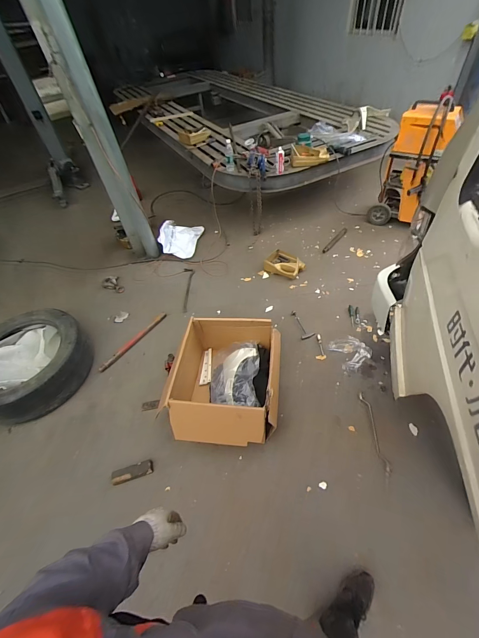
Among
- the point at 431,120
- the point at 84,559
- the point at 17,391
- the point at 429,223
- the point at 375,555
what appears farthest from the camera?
the point at 431,120

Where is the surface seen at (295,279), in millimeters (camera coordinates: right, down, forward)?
(436, -306, 2258)

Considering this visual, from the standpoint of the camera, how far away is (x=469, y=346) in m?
0.601

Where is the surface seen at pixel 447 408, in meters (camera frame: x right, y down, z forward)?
(0.455, 0.197, 0.636)

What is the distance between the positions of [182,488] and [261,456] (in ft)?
1.311

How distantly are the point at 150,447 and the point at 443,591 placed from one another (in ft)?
4.276

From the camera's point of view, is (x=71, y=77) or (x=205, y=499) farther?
(x=71, y=77)

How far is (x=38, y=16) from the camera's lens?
162.4 cm

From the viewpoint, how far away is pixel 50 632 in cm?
20.3

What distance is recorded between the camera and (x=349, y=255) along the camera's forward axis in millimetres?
2418

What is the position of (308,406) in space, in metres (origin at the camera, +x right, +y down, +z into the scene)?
(0.381, 0.482, 1.607)

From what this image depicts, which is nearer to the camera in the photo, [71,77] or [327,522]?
[327,522]

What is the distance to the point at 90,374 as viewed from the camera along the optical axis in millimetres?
1796

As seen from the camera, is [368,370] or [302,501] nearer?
[302,501]

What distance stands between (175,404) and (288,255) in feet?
5.455

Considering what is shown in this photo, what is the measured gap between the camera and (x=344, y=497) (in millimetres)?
1317

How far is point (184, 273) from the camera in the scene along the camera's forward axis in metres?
2.444

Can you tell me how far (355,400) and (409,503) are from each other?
498 millimetres

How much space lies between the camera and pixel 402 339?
108.9 cm

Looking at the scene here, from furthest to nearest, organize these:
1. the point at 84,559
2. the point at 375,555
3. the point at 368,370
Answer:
the point at 368,370 > the point at 375,555 > the point at 84,559

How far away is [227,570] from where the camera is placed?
1185 millimetres

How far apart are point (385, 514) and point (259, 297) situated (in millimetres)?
1467

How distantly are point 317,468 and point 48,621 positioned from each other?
1390 millimetres
